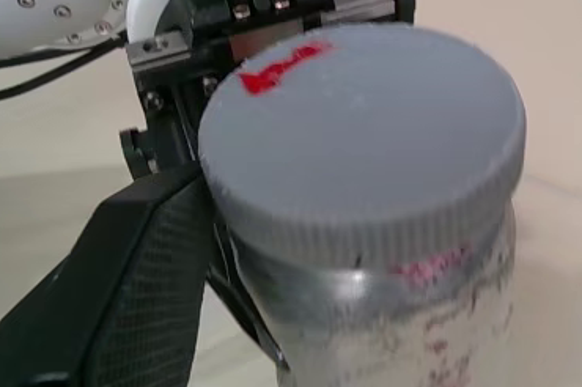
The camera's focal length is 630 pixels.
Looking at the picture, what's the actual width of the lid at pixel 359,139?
Roughly 4.7 centimeters.
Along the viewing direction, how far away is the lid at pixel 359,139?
Roughly 8.9 centimeters.
